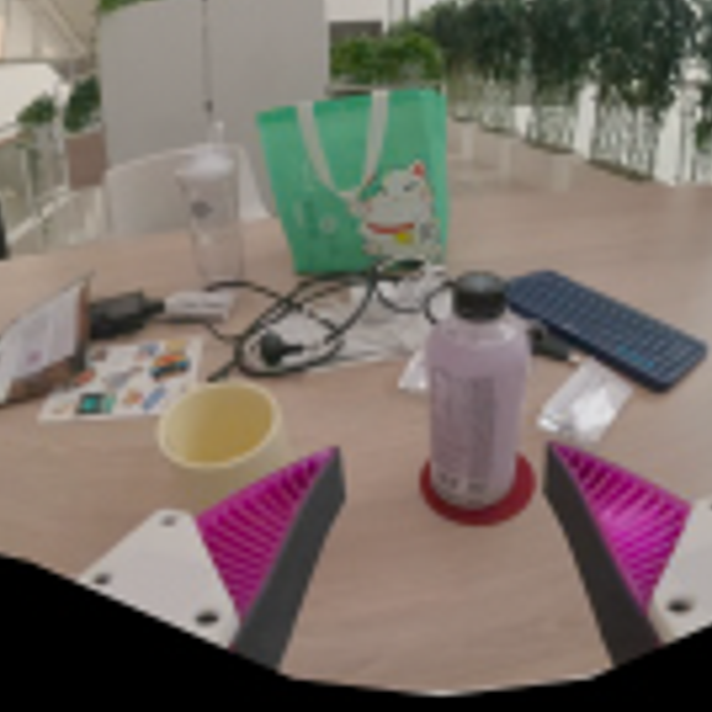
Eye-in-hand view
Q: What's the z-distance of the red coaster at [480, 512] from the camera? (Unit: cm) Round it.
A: Maybe 32 centimeters.
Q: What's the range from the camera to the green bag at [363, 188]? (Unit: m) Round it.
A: Depth: 0.61 meters.
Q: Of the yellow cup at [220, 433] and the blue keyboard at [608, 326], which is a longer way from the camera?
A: The blue keyboard sits farther back.
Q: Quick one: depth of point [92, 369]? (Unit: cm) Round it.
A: I'd estimate 53 centimeters.
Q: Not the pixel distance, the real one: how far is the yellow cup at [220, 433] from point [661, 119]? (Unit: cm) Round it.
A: Roughly 297 centimeters.
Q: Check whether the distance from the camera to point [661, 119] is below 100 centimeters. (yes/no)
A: No
